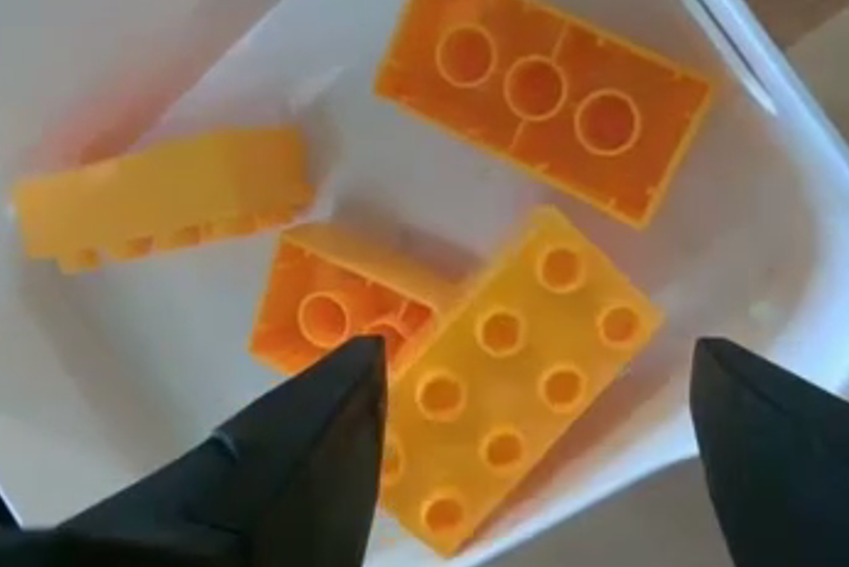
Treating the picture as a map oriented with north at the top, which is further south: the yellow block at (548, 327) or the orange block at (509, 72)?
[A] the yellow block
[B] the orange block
A

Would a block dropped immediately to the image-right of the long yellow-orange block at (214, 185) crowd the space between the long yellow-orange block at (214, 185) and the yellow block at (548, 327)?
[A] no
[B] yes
B

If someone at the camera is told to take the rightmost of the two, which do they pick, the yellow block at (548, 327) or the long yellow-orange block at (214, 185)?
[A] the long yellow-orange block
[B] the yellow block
B

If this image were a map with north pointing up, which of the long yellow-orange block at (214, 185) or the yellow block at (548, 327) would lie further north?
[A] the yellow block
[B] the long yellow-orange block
B

